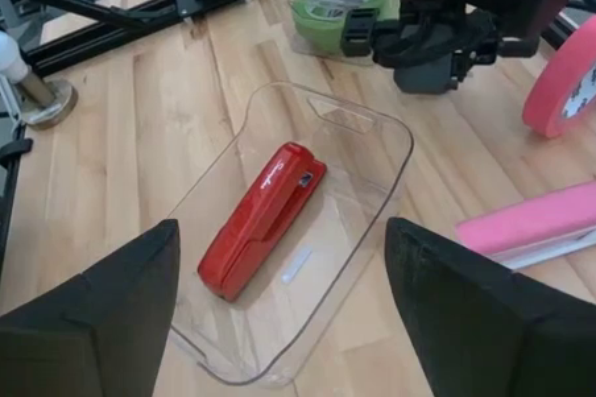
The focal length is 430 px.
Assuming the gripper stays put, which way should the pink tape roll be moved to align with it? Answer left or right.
Left.
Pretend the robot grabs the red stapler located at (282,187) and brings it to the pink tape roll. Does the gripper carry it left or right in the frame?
Right.
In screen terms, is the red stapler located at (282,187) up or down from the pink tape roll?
Down.
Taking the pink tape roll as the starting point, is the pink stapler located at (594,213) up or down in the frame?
Down.
